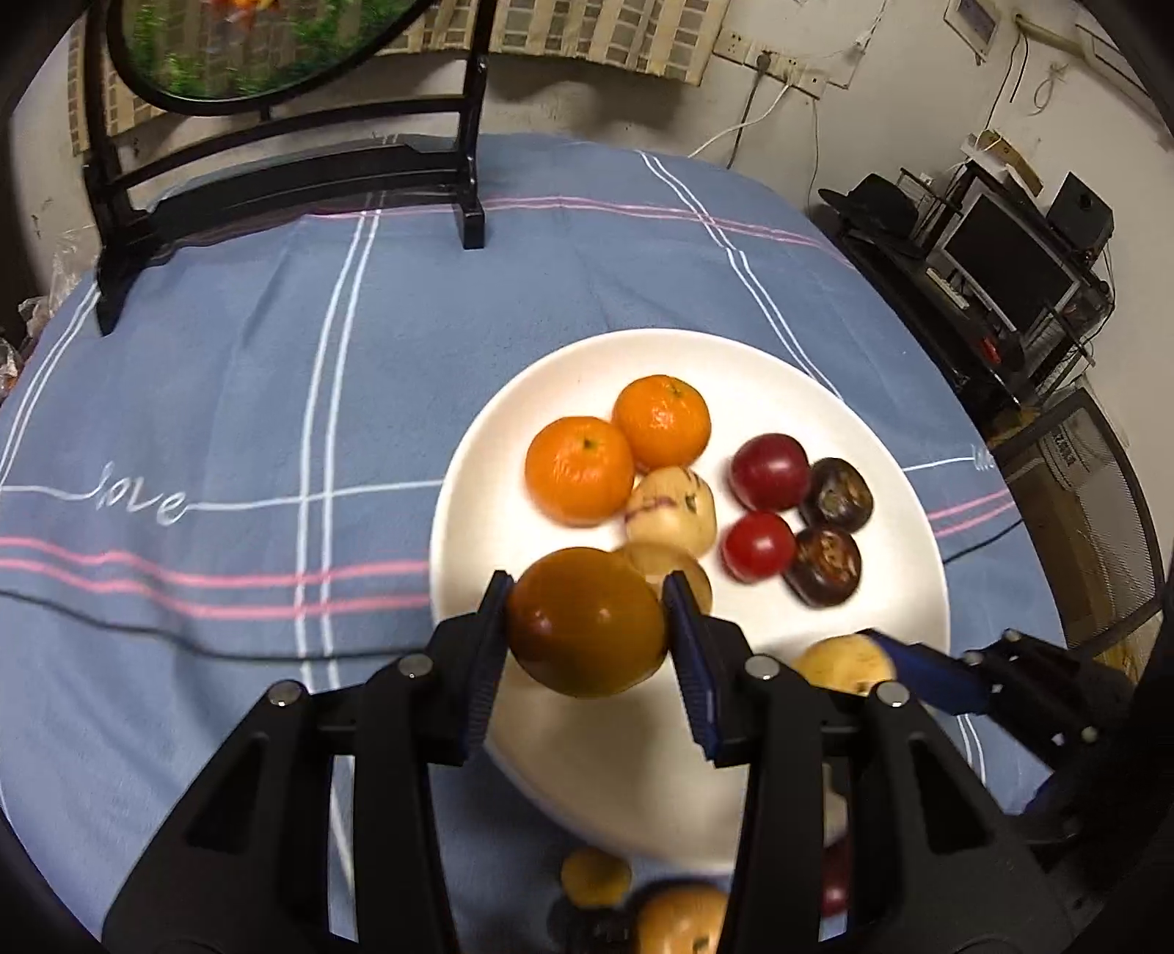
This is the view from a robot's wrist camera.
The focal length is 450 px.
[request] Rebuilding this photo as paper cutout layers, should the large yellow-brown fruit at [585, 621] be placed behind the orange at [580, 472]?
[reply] no
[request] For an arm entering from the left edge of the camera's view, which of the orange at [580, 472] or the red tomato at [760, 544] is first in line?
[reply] the orange
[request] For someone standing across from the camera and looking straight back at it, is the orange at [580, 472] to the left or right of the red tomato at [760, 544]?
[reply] right
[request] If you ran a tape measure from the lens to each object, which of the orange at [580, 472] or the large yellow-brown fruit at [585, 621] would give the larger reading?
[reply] the orange
